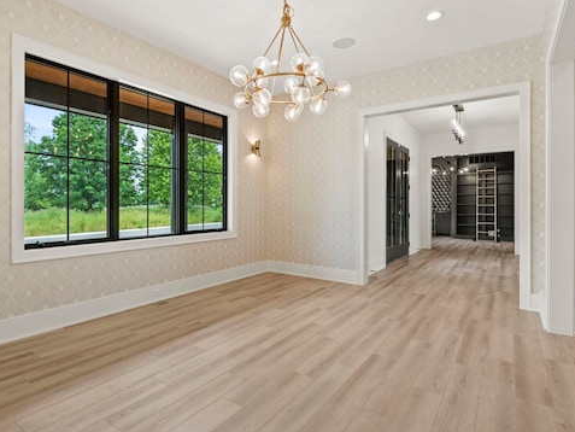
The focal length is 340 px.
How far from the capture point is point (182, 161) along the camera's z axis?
4454 mm

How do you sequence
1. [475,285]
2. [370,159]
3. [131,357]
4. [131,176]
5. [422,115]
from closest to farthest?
[131,357]
[131,176]
[475,285]
[370,159]
[422,115]

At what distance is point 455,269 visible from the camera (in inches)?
249

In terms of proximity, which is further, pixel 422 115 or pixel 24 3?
pixel 422 115

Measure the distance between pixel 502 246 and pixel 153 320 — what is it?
9790 mm

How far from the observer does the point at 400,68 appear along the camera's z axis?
4708 mm

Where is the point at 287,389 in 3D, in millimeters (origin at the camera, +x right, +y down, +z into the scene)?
(-6, 1072, 2118)

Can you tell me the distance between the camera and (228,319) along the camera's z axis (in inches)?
134

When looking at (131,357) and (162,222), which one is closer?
(131,357)

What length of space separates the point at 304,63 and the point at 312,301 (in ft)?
8.66

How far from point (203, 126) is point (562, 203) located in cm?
413

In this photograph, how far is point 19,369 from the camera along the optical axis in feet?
7.41

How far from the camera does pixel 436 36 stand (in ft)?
12.8

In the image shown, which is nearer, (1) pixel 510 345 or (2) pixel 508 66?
(1) pixel 510 345

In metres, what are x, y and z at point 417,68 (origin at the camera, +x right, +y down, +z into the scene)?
(1.68, -1.93, 4.58)

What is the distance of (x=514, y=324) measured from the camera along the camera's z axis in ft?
11.2

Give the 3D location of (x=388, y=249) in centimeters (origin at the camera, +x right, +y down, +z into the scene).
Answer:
(200, 66, 696)

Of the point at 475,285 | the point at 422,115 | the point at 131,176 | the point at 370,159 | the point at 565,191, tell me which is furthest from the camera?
the point at 422,115

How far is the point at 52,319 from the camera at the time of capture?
9.88ft

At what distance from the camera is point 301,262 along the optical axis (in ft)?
18.4

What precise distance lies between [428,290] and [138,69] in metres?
4.60

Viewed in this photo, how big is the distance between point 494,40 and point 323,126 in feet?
7.59

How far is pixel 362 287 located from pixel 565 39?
3.33 metres
